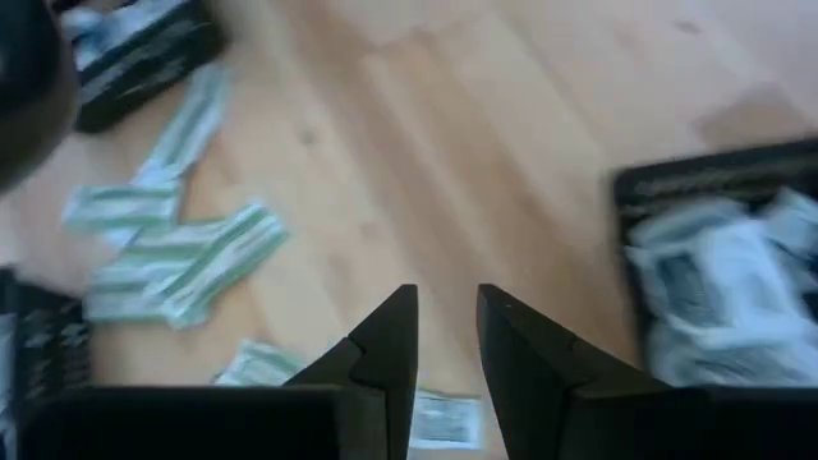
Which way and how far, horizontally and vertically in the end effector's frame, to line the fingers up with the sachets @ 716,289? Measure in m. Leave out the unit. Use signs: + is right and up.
+0.113, -0.022
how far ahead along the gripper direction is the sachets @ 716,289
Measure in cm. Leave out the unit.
5.2
